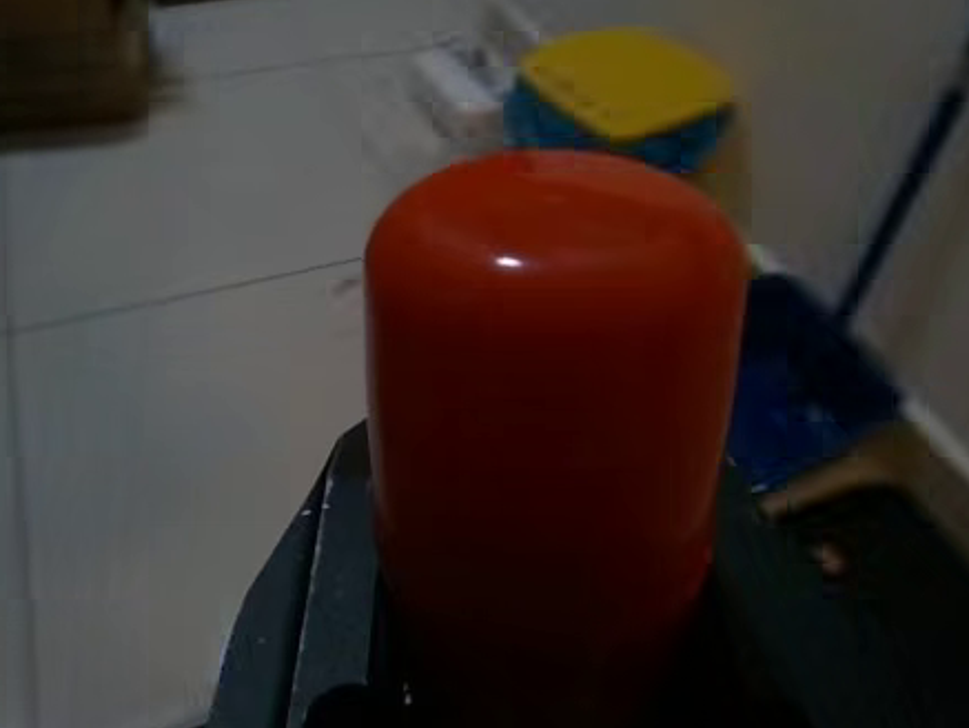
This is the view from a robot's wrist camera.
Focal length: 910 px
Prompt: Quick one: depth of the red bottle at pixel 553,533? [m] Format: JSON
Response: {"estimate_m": 0.061}

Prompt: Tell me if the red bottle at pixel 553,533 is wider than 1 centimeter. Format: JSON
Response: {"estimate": true}

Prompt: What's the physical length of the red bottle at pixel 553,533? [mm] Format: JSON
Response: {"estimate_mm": 42}

